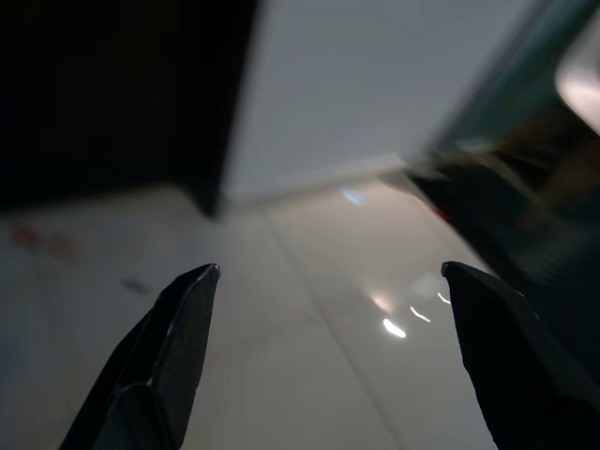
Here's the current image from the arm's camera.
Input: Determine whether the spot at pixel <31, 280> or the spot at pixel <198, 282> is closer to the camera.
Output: Measured from the camera, the closer of the spot at pixel <31, 280> and the spot at pixel <198, 282> is the spot at pixel <198, 282>.
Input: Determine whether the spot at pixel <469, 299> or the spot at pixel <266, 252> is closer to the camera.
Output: Measured from the camera, the closer of the spot at pixel <469, 299> and the spot at pixel <266, 252> is the spot at pixel <469, 299>.
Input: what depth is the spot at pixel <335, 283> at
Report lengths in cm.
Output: The distance from the camera to the spot at pixel <335, 283> is 92.4 centimeters.
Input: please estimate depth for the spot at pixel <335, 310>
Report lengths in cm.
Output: The distance between the lens and the spot at pixel <335, 310> is 88.2 centimeters.
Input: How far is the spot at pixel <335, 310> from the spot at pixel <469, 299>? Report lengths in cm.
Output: Going straight from the spot at pixel <335, 310> to the spot at pixel <469, 299> covers 81.3 centimeters.
